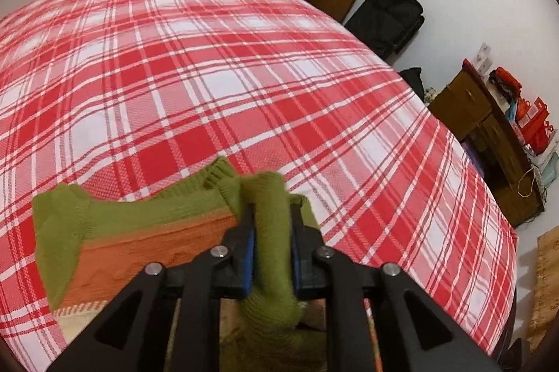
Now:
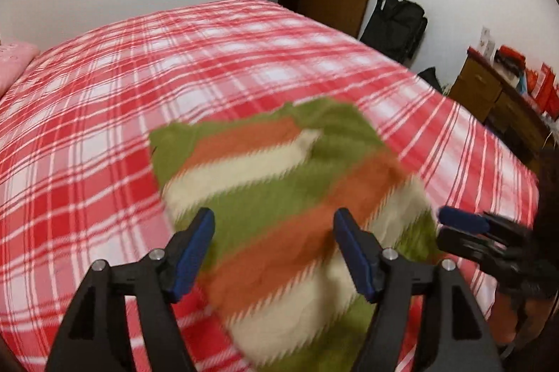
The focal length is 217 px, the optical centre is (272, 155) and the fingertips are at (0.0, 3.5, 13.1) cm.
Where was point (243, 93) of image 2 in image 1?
[163, 122]
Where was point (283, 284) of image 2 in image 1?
out of view
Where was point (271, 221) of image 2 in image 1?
out of view
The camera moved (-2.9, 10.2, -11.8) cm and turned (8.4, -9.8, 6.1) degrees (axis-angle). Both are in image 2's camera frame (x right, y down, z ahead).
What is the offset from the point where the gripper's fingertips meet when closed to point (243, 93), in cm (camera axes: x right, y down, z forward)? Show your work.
Match in image 1: (163, 122)
Lens distortion: large, but it mostly cancels out here
With the camera's turn undone = (163, 122) rotated by (-8.4, 9.8, -6.1) degrees = (206, 164)
Disparity in y = 164 − 93 = 71 px
Pixels from centre = 164 − 155 = 9 px
Depth = (focal length × move down − pixels from centre × move ahead) ÷ disparity = (217 × 10.2 − 9 × (-11.8)) ÷ 71 = (2213.4 − (-106.2)) ÷ 71 = 2319.6 ÷ 71 = 32.7 cm
Right of the camera ≈ -4.5 cm
Down from the camera ≈ -9.7 cm
From the fingertips = (right, down, depth) − fingertips = (-4.5, -9.7, 32.7) − (0.0, 3.5, 13.1) = (-4.5, -13.2, 19.6) cm
Between the fingers? no
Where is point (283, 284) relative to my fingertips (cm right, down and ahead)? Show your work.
Match in image 1: out of view, so can't triangulate
Estimated depth ≈ 11.7 cm
Right of the camera ≈ 0.7 cm
Down from the camera ≈ 8.0 cm
From the fingertips = (right, down, depth) − fingertips = (0.7, 8.0, 11.7) − (0.0, 3.5, 13.1) = (0.7, 4.5, -1.4) cm
Between the fingers? no
